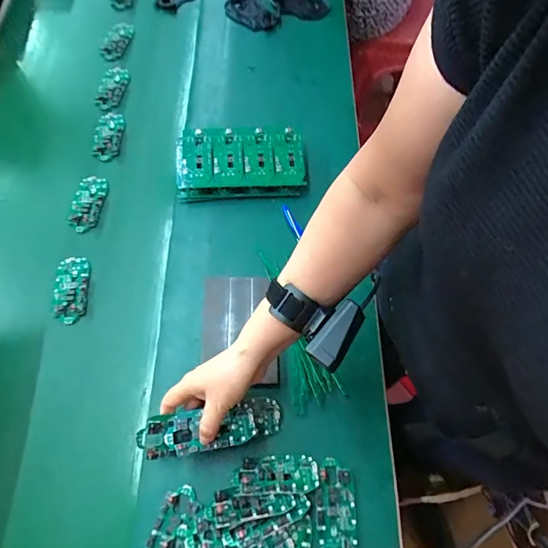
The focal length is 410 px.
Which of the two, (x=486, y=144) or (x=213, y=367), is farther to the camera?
(x=213, y=367)

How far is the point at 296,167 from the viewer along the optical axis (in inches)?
26.38

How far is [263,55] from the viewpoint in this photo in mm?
878

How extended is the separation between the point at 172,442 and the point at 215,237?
30.7 centimetres

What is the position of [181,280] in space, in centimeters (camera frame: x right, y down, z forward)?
(-13.6, 1.0, 60.6)

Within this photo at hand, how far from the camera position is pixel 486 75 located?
8.35 inches

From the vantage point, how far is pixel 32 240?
0.789m

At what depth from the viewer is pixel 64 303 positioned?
57.9 centimetres

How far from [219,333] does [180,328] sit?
56 millimetres

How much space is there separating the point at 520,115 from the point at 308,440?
43.0cm

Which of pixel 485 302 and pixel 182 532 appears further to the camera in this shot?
pixel 182 532

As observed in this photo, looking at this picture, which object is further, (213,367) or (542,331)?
(213,367)

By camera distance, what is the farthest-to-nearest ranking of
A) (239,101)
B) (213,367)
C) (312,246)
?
(239,101)
(213,367)
(312,246)

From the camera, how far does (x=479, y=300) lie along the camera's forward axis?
0.245 metres

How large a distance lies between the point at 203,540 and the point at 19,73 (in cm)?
105.8

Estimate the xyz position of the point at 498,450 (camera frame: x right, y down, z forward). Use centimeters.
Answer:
(21.3, 16.7, 39.1)

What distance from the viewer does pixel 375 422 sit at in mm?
527

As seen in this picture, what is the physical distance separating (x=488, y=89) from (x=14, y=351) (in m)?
0.596

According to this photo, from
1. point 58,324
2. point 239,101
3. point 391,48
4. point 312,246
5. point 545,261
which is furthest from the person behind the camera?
point 391,48

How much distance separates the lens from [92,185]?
2.197 feet

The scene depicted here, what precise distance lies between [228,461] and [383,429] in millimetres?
197

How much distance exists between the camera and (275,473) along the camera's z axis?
1.584ft

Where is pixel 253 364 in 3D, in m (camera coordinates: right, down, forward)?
(-0.021, 0.094, 0.429)
